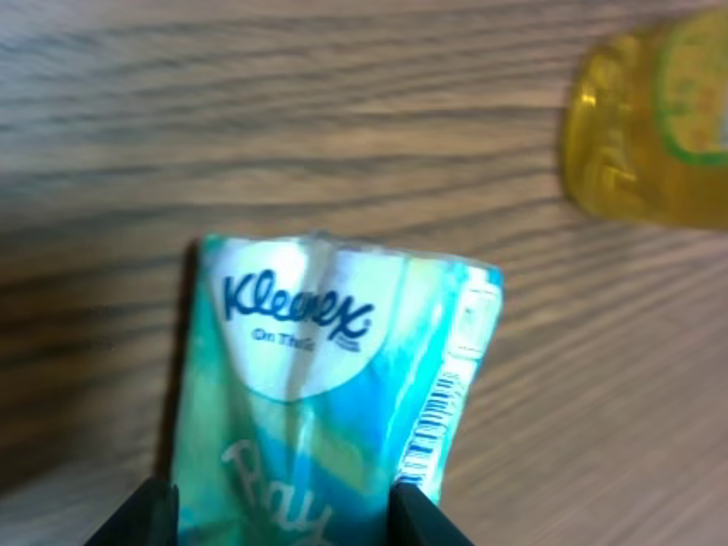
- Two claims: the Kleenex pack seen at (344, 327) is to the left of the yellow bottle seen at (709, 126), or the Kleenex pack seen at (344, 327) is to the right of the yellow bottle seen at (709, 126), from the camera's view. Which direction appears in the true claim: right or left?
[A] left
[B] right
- [A] left
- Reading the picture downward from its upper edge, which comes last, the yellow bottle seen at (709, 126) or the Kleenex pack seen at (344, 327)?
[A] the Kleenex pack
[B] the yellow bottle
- [A] the Kleenex pack
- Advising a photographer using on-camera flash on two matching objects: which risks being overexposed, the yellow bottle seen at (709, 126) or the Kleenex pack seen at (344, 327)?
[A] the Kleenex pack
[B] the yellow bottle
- [A] the Kleenex pack
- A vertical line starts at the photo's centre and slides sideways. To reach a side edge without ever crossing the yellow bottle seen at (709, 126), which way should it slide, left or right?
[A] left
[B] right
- [A] left
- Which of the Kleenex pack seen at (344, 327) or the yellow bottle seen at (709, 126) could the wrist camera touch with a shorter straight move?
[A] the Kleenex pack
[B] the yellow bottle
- [A] the Kleenex pack
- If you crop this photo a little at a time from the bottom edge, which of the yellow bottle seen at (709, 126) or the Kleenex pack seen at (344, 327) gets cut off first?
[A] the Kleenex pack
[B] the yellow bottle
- [A] the Kleenex pack
